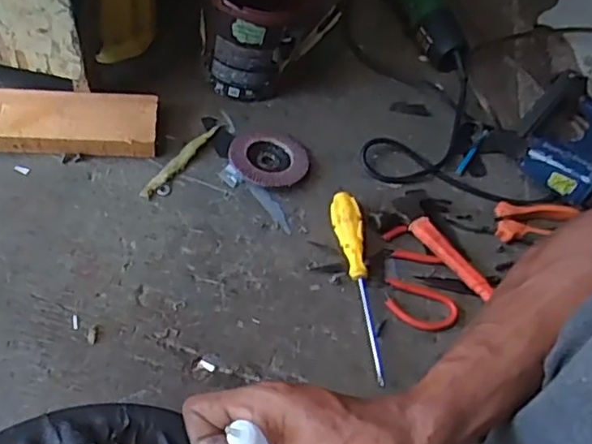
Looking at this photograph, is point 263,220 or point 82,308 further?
point 263,220

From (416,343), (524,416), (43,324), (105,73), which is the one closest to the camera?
(524,416)

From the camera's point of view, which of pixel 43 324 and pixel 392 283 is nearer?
pixel 43 324

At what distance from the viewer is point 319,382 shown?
24.94 inches

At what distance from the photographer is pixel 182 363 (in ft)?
1.994

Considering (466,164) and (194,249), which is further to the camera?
(466,164)

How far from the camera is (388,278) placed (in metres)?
0.709

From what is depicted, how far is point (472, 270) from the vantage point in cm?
71.1

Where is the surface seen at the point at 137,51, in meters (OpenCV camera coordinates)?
(-0.216, -0.232, 0.795)

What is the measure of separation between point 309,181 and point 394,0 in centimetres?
38.6

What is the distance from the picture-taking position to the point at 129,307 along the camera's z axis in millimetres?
626

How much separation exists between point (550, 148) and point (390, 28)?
0.305 m

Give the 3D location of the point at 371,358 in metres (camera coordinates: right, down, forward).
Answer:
(0.075, 0.142, 0.653)

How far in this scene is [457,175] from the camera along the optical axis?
814 mm

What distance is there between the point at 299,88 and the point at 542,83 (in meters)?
0.354

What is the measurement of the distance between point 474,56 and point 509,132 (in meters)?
0.134

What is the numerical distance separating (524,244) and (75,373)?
540 millimetres

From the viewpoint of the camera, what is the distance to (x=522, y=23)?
38.78 inches

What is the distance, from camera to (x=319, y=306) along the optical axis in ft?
2.215

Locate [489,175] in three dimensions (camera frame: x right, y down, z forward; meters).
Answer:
(0.240, -0.059, 0.821)

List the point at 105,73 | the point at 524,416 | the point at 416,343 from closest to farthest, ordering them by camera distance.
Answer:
the point at 524,416 → the point at 416,343 → the point at 105,73

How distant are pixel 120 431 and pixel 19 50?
1.691 ft

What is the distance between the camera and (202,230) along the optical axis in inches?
27.25
